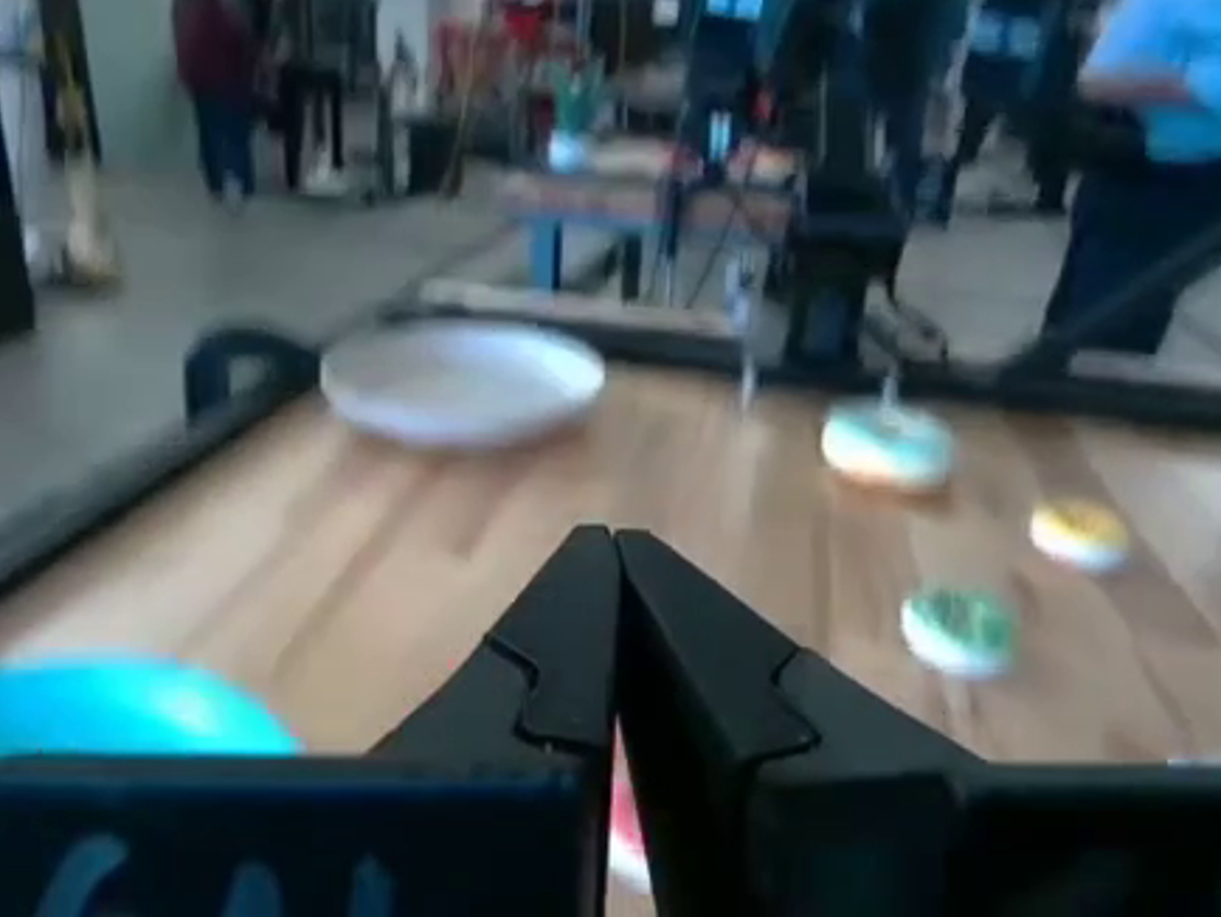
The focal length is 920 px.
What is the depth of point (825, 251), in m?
0.689
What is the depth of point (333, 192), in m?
5.321
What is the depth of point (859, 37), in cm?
47.9
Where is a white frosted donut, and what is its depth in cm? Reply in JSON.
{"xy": [884, 443], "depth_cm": 56.0}
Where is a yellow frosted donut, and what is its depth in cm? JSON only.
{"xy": [1078, 527], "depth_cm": 48.3}
